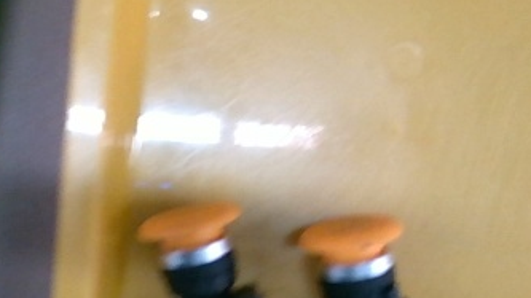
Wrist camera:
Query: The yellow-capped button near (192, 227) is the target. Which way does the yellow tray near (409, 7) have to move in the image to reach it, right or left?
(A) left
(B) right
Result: A
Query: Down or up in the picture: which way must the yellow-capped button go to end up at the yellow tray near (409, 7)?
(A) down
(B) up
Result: B
